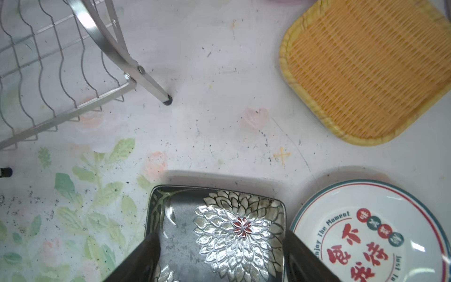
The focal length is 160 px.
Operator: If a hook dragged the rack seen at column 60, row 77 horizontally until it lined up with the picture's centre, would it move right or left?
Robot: Right.
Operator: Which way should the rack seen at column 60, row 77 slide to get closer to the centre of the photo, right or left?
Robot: Right.
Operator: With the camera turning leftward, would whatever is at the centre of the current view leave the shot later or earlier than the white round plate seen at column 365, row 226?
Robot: Later.
